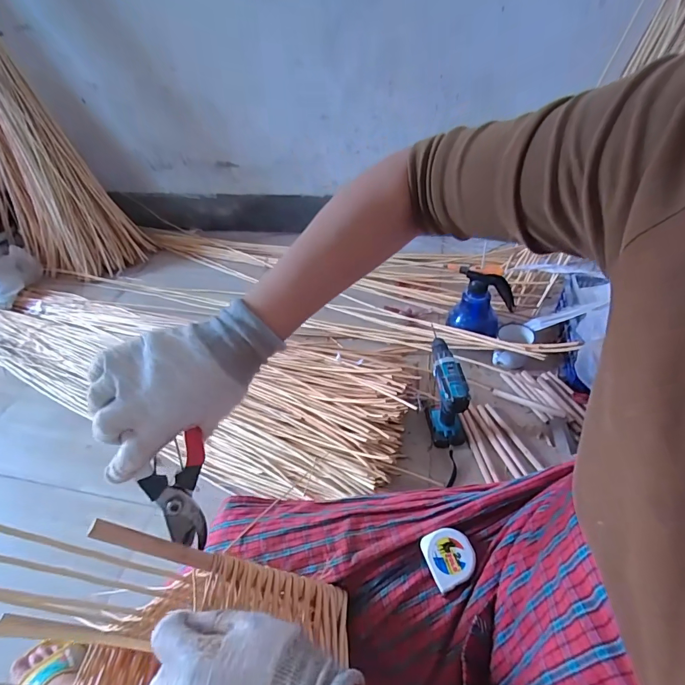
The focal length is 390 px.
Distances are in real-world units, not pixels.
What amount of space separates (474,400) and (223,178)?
1205 millimetres

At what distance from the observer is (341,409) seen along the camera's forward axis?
0.925 metres

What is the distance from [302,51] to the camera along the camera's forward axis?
1.010m

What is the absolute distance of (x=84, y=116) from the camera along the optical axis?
134.1 cm

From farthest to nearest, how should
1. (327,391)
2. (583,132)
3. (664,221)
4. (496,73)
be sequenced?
(496,73) → (327,391) → (583,132) → (664,221)

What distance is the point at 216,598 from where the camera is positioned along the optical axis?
34.6 cm

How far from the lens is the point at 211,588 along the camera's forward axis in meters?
0.346

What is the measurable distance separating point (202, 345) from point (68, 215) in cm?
139.6

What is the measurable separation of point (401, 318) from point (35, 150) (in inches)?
49.71

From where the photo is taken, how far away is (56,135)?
1.241 m

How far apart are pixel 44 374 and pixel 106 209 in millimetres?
646

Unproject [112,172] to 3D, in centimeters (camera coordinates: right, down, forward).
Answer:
(-87.4, -64.5, 146.8)

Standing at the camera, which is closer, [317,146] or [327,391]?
[327,391]

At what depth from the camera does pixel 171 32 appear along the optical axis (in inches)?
42.48

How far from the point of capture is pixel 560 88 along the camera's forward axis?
4.764 feet

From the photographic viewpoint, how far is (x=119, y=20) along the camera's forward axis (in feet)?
3.637

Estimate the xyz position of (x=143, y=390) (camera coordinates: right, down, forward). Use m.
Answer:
(-0.153, 0.037, 0.298)

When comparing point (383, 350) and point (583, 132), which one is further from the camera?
point (383, 350)

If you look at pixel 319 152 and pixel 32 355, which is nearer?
pixel 32 355

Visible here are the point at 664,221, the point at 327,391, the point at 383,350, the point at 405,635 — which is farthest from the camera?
the point at 383,350

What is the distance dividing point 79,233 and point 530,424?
5.171 feet

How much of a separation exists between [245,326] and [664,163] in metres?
0.288

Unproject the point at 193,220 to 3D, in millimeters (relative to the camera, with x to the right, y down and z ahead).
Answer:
(-623, -508, 1617)
